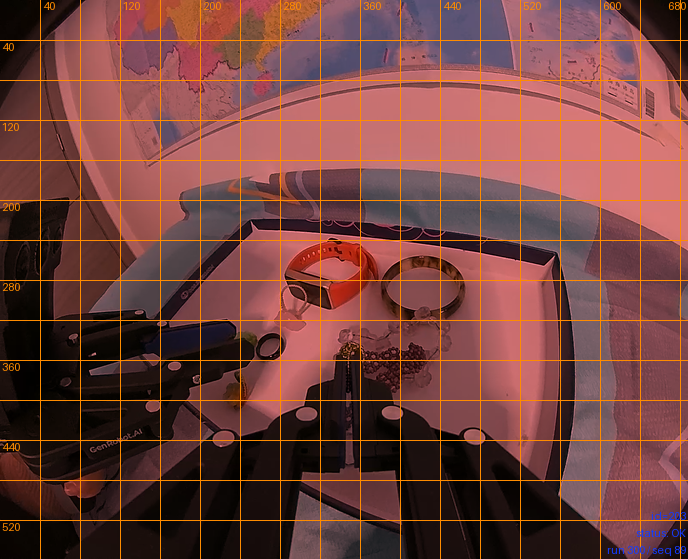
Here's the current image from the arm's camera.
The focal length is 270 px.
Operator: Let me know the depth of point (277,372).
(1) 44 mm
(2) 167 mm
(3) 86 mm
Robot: (2)
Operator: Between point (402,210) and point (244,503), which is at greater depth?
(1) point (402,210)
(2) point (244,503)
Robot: (1)
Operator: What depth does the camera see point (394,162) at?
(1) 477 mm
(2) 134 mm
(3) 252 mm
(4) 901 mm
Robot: (3)
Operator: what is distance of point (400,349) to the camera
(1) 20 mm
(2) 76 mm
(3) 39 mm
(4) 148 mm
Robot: (4)
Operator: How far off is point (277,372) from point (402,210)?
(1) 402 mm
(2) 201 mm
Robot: (2)
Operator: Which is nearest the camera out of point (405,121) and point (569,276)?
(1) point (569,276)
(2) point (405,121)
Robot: (1)
